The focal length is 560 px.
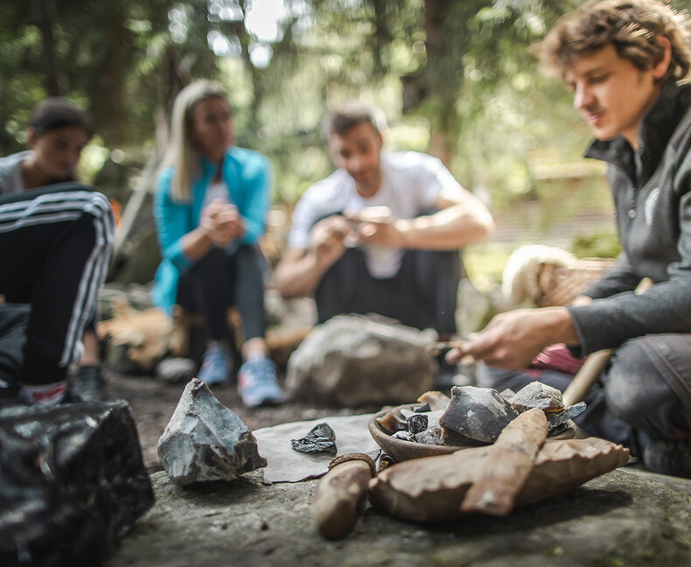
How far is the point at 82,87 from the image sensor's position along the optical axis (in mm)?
5914

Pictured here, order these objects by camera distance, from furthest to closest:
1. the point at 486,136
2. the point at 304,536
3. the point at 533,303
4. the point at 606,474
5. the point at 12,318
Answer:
the point at 486,136, the point at 533,303, the point at 12,318, the point at 606,474, the point at 304,536

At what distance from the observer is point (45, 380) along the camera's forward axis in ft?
6.32

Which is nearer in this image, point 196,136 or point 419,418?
point 419,418

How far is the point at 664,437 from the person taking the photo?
165cm

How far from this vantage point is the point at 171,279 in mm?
3500

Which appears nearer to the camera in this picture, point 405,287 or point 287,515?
point 287,515

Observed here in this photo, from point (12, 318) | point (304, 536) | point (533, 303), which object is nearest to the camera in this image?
point (304, 536)

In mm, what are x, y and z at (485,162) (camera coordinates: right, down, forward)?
(1246, -1075, 4949)

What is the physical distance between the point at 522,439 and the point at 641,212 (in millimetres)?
1179

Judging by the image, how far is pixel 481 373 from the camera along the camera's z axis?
2.32 meters

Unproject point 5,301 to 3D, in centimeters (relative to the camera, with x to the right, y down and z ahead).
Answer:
(-131, 7, 215)

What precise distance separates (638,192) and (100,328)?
3.43 meters

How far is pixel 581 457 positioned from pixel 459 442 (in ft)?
0.77

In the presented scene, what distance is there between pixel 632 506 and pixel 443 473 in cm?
39

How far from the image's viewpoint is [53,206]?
2016mm

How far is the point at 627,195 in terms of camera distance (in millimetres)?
1943

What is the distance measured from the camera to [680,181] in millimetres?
1642

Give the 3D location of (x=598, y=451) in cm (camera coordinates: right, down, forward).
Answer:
(47, 31, 104)

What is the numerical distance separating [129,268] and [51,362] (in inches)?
131

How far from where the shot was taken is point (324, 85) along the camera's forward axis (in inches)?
192

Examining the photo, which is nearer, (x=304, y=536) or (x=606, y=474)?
(x=304, y=536)

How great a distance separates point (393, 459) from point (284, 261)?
225 cm
